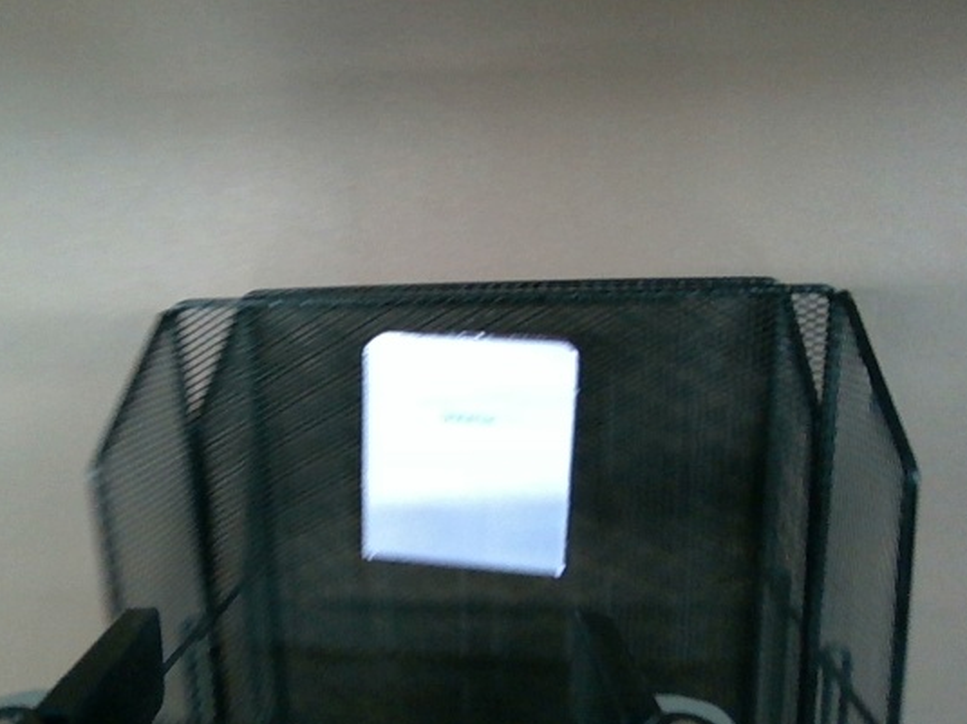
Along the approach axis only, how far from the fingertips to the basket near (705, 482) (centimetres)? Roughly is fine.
16 centimetres
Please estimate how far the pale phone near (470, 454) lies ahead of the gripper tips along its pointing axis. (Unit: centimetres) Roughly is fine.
9 centimetres
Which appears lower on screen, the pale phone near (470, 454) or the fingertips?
The fingertips
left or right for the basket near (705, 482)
Right
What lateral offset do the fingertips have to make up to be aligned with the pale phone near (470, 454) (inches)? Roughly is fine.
Right 1 inch
